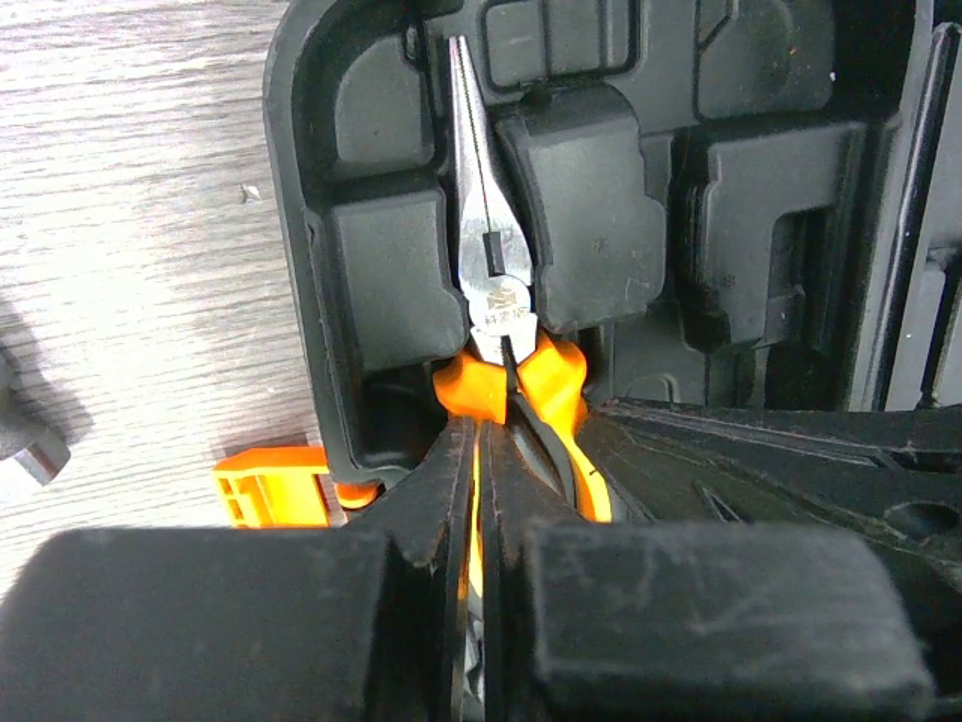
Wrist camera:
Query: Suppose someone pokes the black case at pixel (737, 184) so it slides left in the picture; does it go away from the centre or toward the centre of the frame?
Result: toward the centre
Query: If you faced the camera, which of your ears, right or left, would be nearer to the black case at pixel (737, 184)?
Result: left
